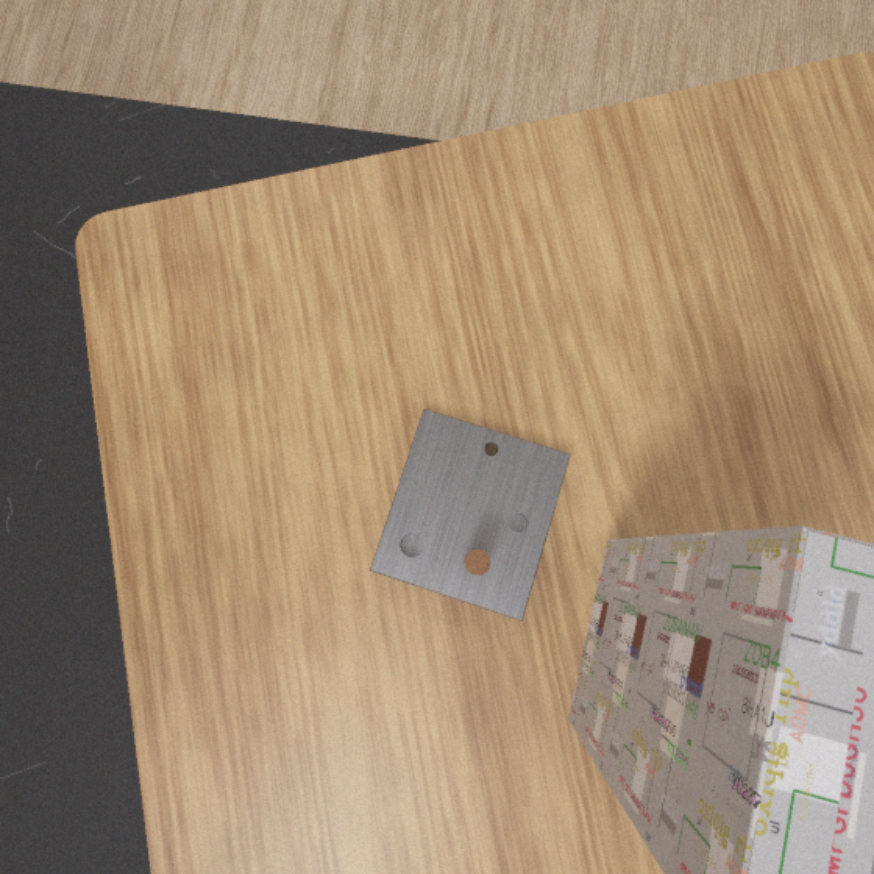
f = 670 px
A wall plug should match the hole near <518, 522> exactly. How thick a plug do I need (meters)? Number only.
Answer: 0.008
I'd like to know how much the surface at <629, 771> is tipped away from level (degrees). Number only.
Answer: 90
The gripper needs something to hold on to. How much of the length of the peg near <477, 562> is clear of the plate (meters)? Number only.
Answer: 0.032
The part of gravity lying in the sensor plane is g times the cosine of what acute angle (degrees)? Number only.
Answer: 80
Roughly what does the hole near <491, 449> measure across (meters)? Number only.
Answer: 0.006
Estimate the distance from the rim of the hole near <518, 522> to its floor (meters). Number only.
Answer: 0.004
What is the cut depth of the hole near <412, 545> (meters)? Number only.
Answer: 0.005
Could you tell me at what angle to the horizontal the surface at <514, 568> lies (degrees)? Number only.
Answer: 0
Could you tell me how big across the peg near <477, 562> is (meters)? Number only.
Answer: 0.010
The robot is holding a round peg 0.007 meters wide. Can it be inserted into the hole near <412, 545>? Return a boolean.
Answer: True
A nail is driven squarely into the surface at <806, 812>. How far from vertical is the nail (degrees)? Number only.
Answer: 0
